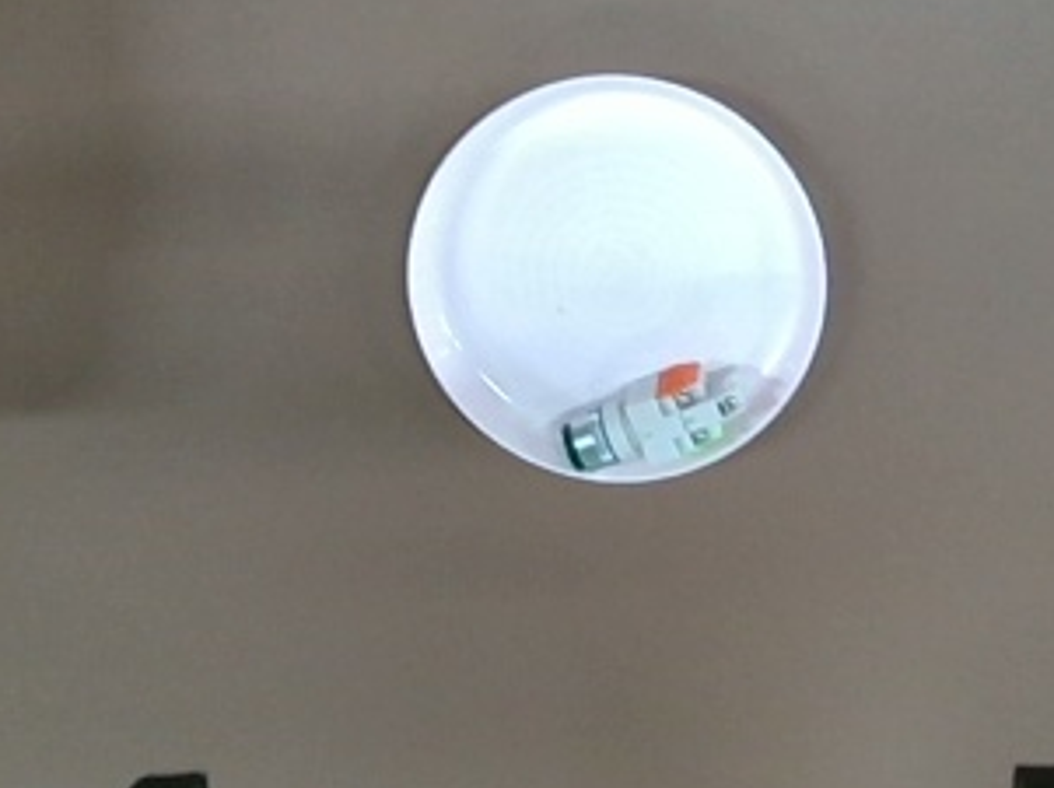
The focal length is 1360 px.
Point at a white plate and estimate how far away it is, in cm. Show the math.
Position in the image: (607, 239)
Edge pixels: (407, 280), (824, 280)
Size in pixels = 824 - 407 = 417 px
True size: about 18.4 cm
Depth = focal length * true size / size in pixels = 1360 * 18.4 / 417 = 60.0 cm
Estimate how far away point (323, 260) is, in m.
0.617
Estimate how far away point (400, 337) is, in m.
0.625
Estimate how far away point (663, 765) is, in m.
0.673
